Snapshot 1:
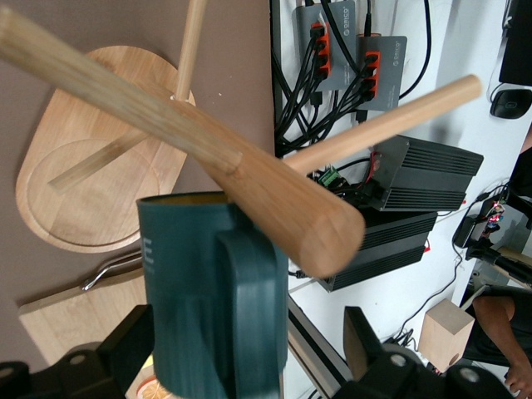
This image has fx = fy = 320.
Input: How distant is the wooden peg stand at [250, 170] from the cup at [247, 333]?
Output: They're about 6.2 centimeters apart.
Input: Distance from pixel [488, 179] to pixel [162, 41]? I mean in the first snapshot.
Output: Straight line: 81.3 centimeters.
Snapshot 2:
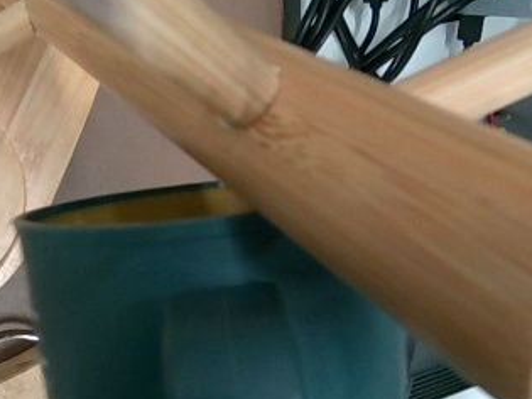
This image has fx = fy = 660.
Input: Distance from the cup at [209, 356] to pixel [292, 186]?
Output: Somewhere around 3.1 centimeters.
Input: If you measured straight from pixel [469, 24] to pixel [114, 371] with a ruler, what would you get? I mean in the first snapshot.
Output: Approximately 66.6 centimeters.
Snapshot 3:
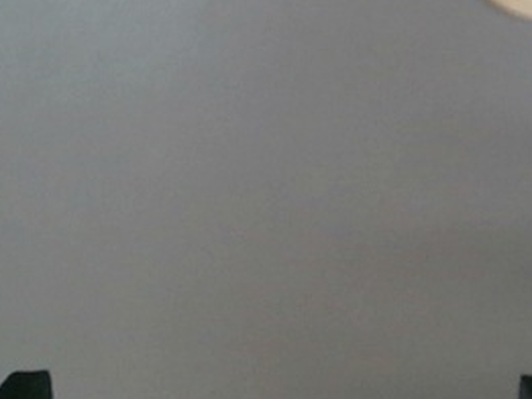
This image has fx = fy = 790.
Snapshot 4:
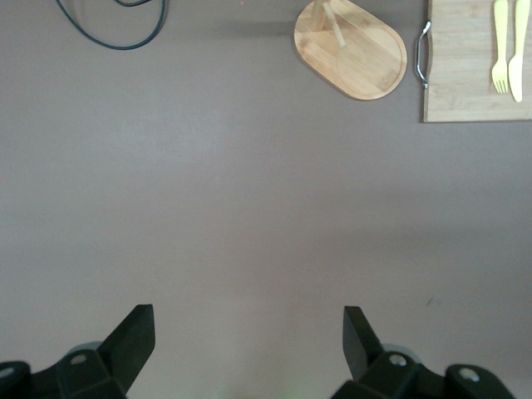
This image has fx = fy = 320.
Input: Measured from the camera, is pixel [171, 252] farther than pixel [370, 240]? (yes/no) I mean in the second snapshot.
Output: yes
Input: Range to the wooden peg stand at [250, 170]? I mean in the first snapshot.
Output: Maybe 11.5 centimeters.
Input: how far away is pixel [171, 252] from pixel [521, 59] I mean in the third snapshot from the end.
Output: Around 5.6 centimeters.
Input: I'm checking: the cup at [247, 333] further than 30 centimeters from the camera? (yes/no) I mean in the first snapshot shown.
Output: no
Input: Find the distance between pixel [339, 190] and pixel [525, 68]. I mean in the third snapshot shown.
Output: Roughly 17.8 centimeters.
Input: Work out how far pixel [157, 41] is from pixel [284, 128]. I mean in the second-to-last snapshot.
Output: Approximately 12.2 centimeters.
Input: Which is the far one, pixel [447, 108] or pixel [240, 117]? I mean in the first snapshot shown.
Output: I think pixel [240, 117].
